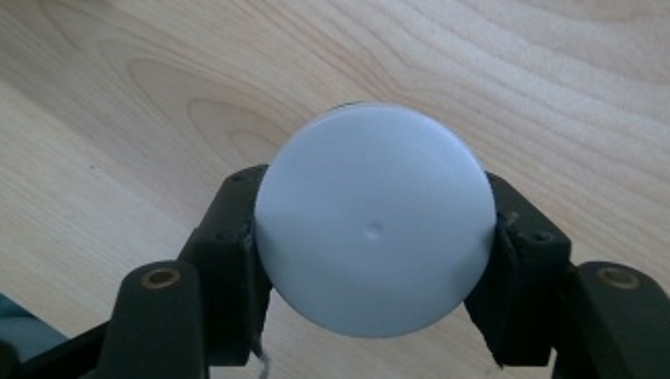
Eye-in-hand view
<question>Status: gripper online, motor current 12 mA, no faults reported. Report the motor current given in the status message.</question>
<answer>12 mA</answer>
<question>Say the depth of the round pale cap at pixel [374, 217]. Give it in millimetres. Answer in a sentence.</question>
<answer>The camera sees the round pale cap at pixel [374, 217] at a depth of 83 mm.</answer>
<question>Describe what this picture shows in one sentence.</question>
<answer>A black two-fingered gripper holds an object with a round, pale top above a light wood-grain surface.</answer>
<question>How far is point [388, 272] to the round pale cap at pixel [374, 217]? Give it in millimetres. Answer in a sentence.</question>
<answer>distance from point [388, 272] to the round pale cap at pixel [374, 217] is roughly 11 mm</answer>
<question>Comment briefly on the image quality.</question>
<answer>The image is somewhat soft and grainy, with dim, cool lighting.</answer>
<question>So how far away from us is point [266, 9] in this picture? Give it in millimetres. Answer in a sentence.</question>
<answer>The camera is separated from point [266, 9] by 172 mm.</answer>
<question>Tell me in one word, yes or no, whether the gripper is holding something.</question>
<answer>Yes</answer>
<question>Guess how far point [343, 87] is from the lens. Give it in millimetres. Answer in a sentence.</question>
<answer>The distance from the camera to point [343, 87] is 176 mm.</answer>
